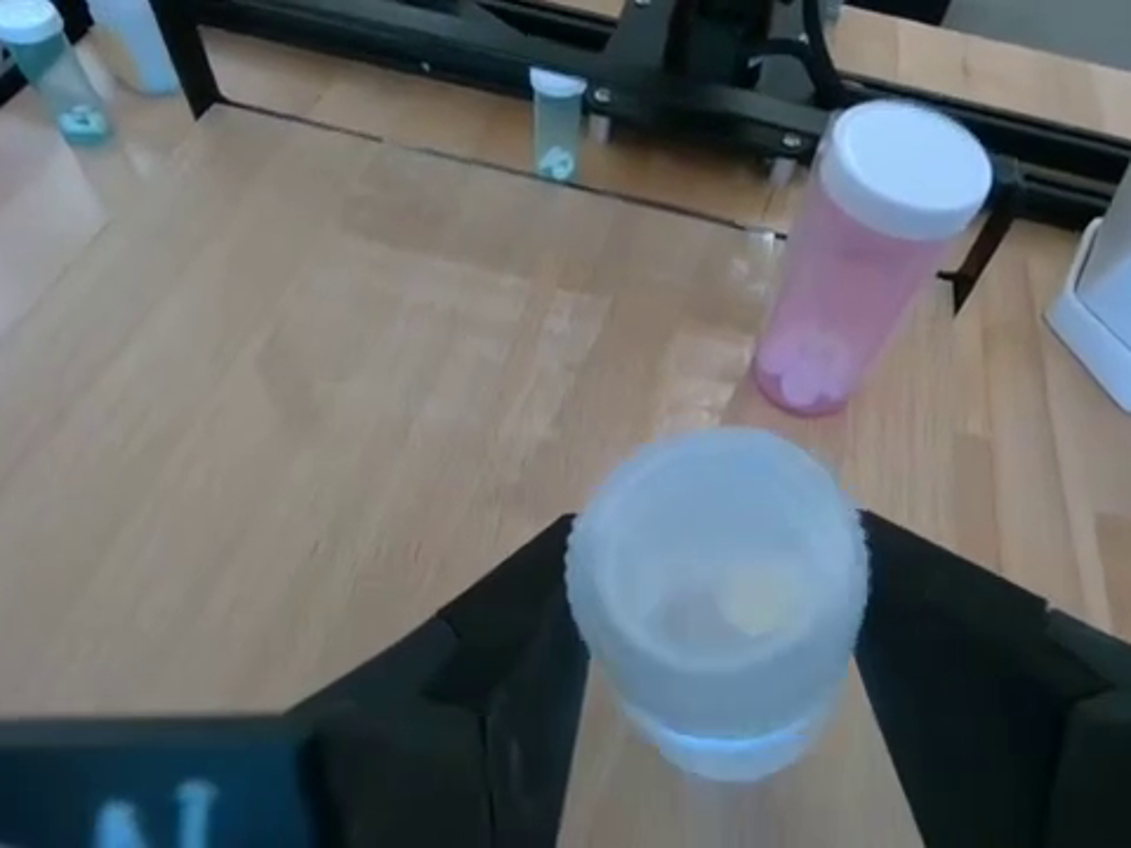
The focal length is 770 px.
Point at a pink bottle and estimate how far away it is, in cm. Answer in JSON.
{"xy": [898, 189], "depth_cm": 11.6}
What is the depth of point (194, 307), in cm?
16.2
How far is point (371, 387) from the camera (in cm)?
15.7
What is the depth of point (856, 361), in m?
0.150
